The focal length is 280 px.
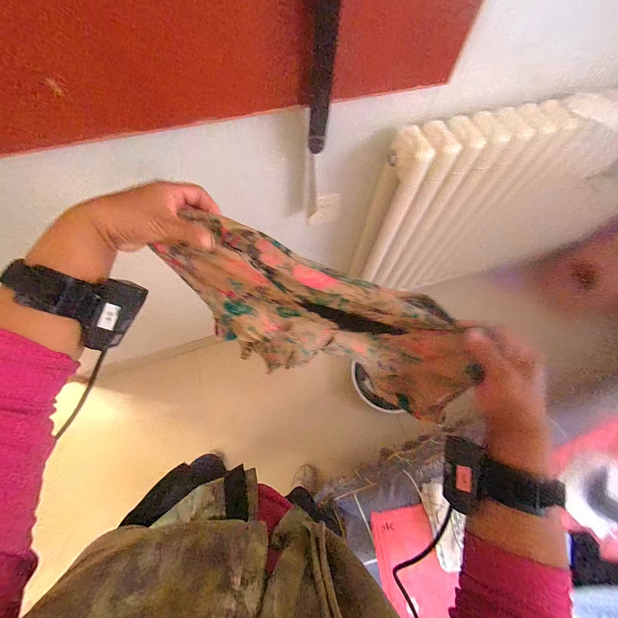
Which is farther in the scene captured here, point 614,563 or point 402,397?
point 614,563

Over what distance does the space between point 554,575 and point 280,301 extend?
37.2 cm

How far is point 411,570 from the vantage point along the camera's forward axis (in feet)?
2.091

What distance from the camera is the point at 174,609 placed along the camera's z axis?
0.176 m

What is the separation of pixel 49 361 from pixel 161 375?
1086 mm

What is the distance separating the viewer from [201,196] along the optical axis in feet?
1.017

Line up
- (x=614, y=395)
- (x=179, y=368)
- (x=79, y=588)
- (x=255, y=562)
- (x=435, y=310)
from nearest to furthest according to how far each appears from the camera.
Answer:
(x=79, y=588) < (x=255, y=562) < (x=435, y=310) < (x=614, y=395) < (x=179, y=368)

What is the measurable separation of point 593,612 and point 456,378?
0.809 metres

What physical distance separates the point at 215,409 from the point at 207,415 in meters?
0.040

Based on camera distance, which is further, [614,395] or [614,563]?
[614,395]

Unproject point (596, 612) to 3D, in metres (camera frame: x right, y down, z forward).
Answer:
(0.647, 0.682, 0.620)

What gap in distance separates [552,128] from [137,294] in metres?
0.817

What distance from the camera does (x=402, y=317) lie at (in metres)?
0.305

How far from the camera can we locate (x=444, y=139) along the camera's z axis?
0.536 m

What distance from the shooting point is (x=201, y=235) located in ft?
0.916

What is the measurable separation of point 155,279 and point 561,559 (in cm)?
130.6

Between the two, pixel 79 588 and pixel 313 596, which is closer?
pixel 79 588

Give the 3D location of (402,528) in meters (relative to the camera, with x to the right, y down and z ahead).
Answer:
(0.222, 0.522, 0.656)

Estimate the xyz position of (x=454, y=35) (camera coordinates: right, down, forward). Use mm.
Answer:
(237, -443, 447)

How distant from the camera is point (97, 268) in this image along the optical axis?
0.262m

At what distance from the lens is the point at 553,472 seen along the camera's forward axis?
77.3 centimetres

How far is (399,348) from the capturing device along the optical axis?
363 millimetres

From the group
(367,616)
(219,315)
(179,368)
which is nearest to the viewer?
(367,616)
